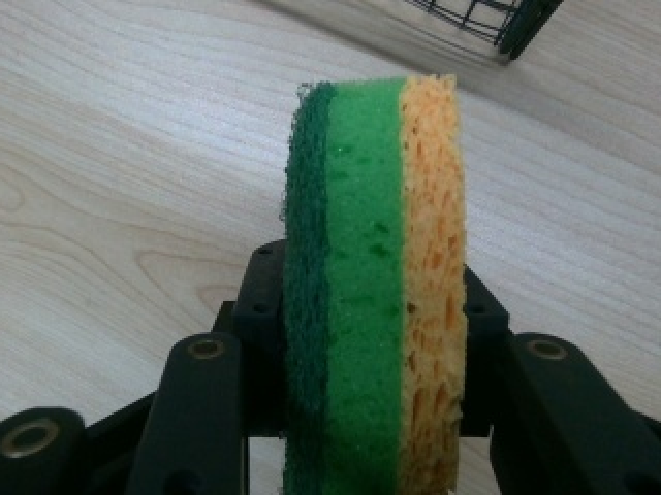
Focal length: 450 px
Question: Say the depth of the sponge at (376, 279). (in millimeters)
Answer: About 61 millimeters

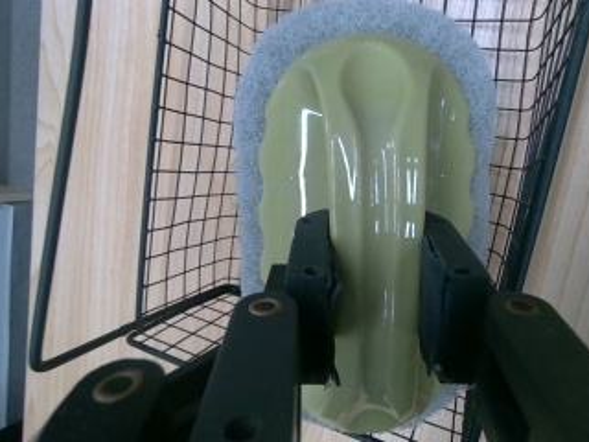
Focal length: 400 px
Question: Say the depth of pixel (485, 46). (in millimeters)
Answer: About 177 millimeters

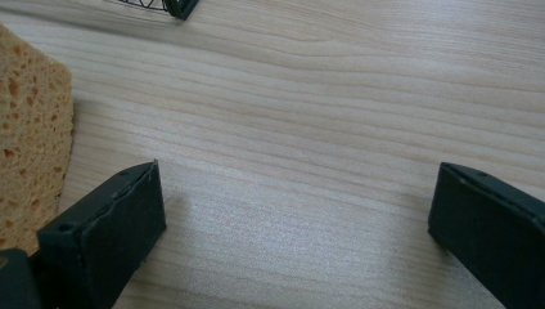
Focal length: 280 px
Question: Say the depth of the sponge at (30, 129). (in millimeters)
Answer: About 89 millimeters

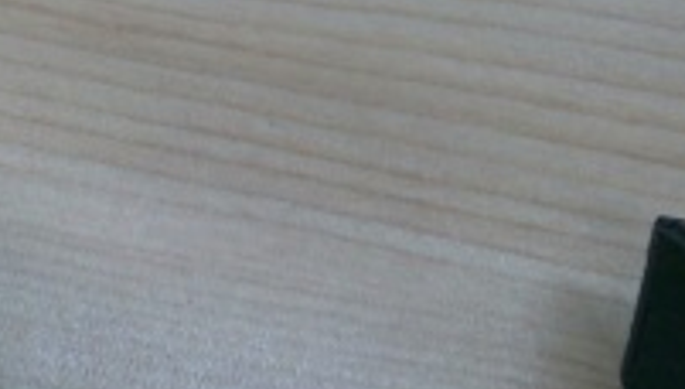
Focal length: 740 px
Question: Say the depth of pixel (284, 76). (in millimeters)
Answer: About 117 millimeters

